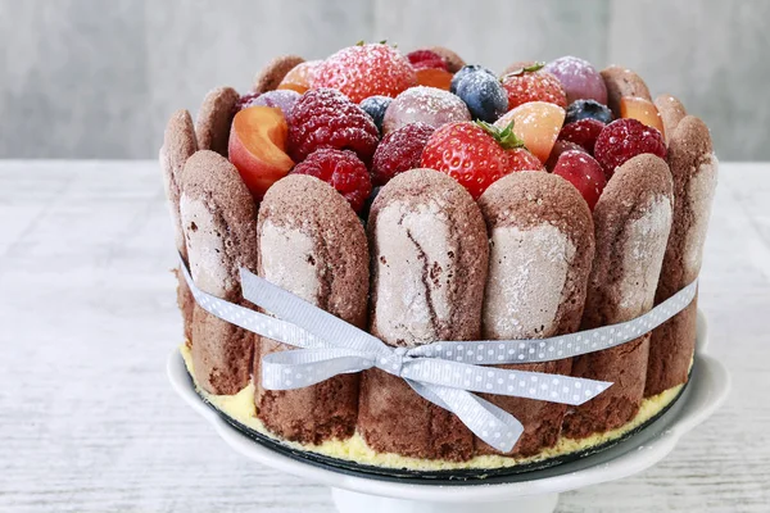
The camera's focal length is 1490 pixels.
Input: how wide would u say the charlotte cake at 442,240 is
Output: 16.0 cm
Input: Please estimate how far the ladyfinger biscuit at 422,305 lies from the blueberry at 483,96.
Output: 10.4 cm
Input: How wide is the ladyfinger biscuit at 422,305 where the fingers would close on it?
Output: 3.1 cm
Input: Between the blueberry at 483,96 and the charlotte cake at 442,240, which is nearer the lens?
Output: the charlotte cake
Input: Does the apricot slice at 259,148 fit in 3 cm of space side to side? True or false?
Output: true
